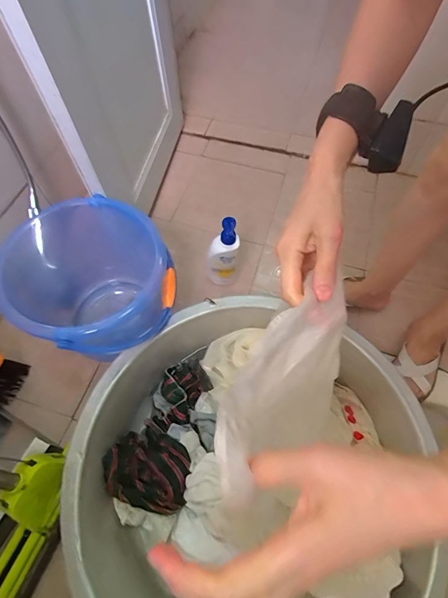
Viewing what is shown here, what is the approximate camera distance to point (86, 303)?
0.90 m

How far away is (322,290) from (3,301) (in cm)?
56.5

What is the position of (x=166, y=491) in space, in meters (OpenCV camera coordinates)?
(-0.106, 0.352, 0.638)

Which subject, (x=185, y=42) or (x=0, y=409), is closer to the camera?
(x=0, y=409)

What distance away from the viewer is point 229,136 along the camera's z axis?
1.20 metres

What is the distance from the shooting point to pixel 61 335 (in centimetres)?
57.4

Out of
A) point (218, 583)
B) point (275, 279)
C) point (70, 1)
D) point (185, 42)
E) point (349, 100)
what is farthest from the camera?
point (185, 42)

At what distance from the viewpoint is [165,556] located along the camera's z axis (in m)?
0.20

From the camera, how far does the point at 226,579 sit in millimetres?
181

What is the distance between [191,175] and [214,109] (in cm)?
31.8

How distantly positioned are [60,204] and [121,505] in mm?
597

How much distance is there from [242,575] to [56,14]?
2.534 ft

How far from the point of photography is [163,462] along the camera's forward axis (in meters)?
0.66

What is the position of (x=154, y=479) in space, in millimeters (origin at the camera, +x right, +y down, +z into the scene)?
(-131, 339, 659)

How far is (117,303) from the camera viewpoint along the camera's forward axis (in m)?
0.91

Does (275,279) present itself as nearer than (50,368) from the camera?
No

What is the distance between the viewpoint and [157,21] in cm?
87.1

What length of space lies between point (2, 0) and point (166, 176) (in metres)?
0.72

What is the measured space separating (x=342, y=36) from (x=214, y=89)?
0.62 meters

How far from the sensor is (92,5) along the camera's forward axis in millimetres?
644

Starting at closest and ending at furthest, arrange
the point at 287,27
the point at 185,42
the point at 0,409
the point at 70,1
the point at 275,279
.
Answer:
the point at 70,1
the point at 0,409
the point at 275,279
the point at 185,42
the point at 287,27

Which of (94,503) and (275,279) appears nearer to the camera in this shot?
(94,503)

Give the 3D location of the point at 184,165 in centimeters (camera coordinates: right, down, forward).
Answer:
(-13.5, -46.4, 114.4)
